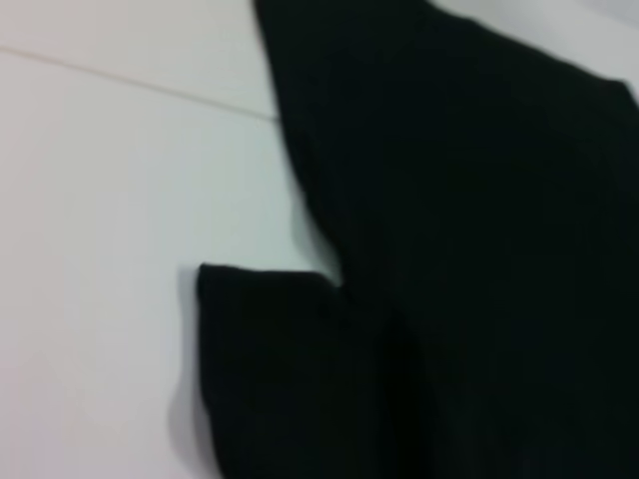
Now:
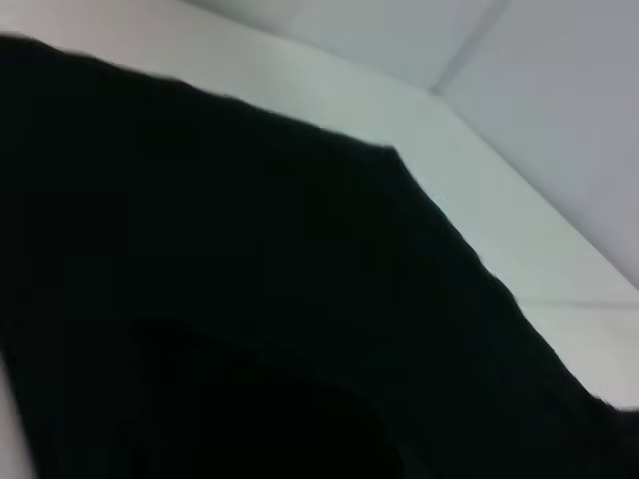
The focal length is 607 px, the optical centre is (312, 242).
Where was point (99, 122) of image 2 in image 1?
[377, 26]
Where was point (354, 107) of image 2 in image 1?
[587, 40]
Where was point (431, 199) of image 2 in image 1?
out of view
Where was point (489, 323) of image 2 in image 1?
out of view
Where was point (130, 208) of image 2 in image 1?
[409, 95]
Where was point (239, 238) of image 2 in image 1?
[495, 134]
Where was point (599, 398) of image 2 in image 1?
out of view
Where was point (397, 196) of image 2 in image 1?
[635, 124]
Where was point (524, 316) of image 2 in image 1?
out of view
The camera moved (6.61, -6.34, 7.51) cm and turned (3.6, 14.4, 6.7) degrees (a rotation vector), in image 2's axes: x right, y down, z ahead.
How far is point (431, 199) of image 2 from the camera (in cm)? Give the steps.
Same point in image 1: out of view, so can't triangulate
Depth ≈ 74.1 cm
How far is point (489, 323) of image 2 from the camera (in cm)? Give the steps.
Same point in image 1: out of view, so can't triangulate
Depth ≈ 55.2 cm
